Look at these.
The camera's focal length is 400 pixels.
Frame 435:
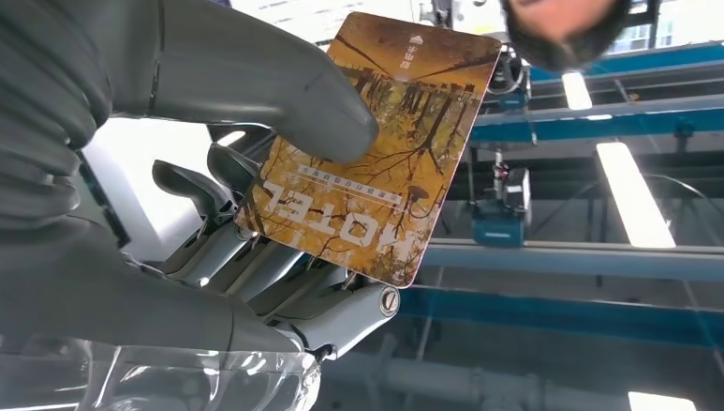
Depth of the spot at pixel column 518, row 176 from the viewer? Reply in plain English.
The camera sees the spot at pixel column 518, row 176 at a depth of 1.96 m.

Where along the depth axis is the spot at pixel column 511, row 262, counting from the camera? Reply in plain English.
The depth of the spot at pixel column 511, row 262 is 2.15 m.

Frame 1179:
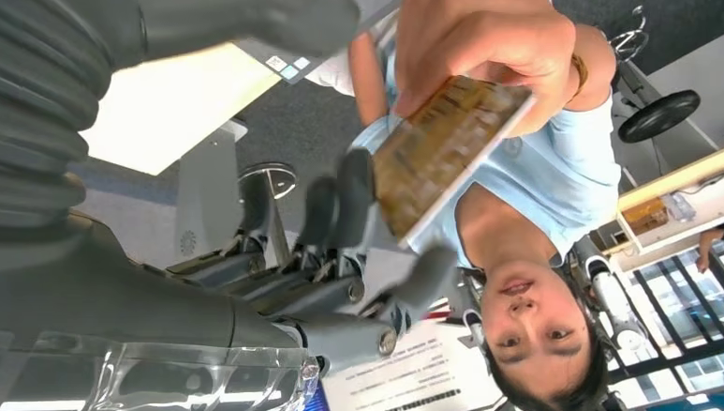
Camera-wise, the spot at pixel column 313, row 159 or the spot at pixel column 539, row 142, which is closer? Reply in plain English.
Between the spot at pixel column 539, row 142 and the spot at pixel column 313, row 159, the nearer to the camera turns out to be the spot at pixel column 539, row 142.

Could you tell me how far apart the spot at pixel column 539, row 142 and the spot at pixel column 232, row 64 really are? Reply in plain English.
As the crow flies, the spot at pixel column 539, row 142 to the spot at pixel column 232, row 64 is 0.45 m.

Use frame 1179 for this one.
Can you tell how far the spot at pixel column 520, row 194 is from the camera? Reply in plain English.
From the lens, the spot at pixel column 520, row 194 is about 0.62 m away.

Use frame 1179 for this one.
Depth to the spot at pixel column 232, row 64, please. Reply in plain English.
The depth of the spot at pixel column 232, row 64 is 0.51 m.

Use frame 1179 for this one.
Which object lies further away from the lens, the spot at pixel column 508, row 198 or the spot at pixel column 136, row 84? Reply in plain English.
When the spot at pixel column 508, row 198 and the spot at pixel column 136, row 84 are compared by camera distance, the farther is the spot at pixel column 508, row 198.

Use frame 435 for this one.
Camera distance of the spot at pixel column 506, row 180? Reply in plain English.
The camera is separated from the spot at pixel column 506, row 180 by 1.98 m.

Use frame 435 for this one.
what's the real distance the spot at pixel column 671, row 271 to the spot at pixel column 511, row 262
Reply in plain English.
The straight-line distance between the spot at pixel column 671, row 271 and the spot at pixel column 511, row 262 is 0.70 m.

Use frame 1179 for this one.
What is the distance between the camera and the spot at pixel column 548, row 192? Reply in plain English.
The camera depth at the spot at pixel column 548, row 192 is 0.61 m.

